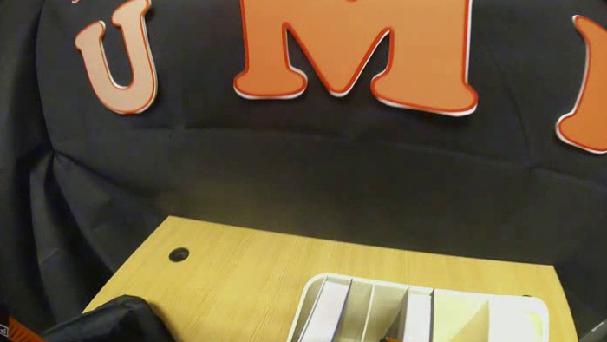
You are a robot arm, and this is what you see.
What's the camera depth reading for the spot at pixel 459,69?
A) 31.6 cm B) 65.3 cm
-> A
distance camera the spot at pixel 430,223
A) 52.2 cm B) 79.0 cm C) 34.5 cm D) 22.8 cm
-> A
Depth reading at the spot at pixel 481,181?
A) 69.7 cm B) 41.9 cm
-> B
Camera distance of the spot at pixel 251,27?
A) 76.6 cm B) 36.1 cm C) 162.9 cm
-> B
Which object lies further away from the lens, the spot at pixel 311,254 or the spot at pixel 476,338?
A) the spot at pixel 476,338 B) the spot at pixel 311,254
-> B
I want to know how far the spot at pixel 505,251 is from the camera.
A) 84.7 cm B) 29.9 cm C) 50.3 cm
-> C
